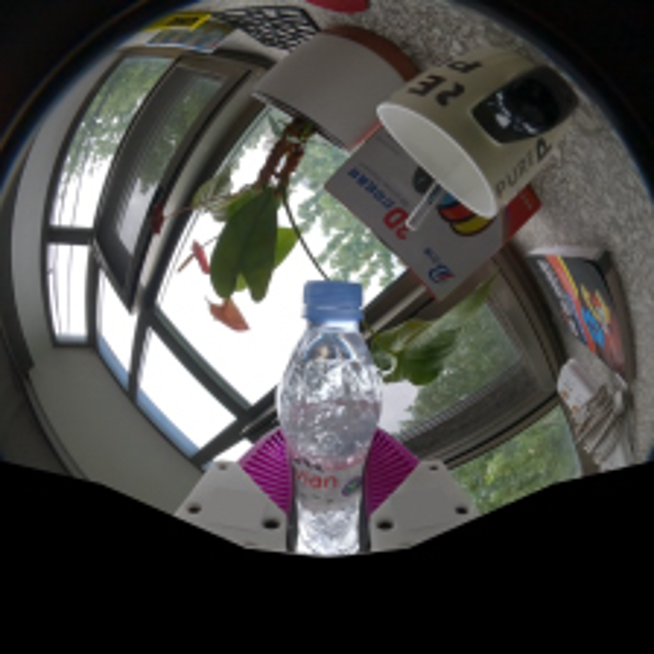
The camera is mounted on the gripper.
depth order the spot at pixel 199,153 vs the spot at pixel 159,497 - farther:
spot at pixel 159,497
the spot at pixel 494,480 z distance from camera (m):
0.65
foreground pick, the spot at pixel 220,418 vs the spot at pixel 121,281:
spot at pixel 121,281
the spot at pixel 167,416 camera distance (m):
1.40
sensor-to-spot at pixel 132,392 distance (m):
1.42
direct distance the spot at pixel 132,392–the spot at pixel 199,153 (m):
1.69
